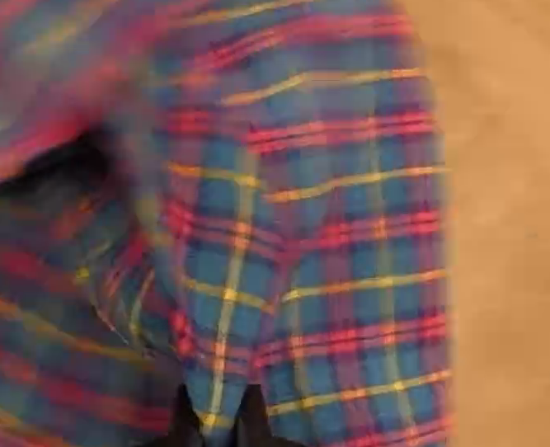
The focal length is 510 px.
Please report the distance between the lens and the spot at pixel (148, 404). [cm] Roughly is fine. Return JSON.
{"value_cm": 13}
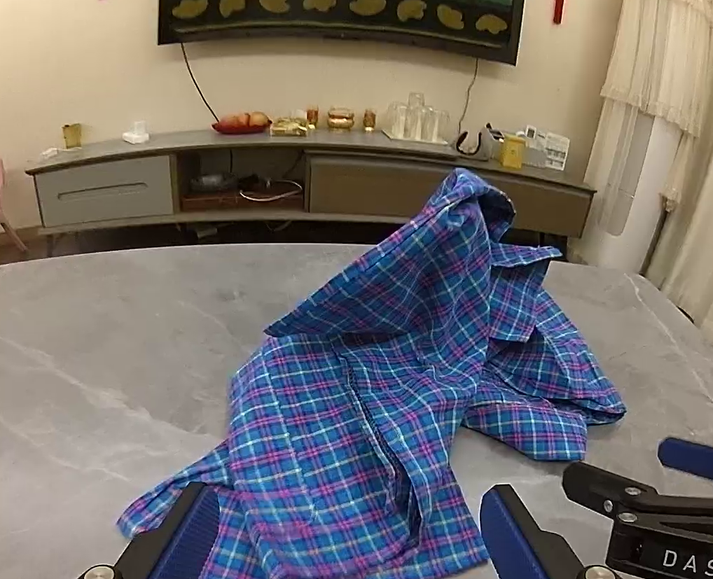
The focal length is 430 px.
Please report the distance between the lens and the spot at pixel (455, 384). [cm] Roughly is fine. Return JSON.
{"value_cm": 31}
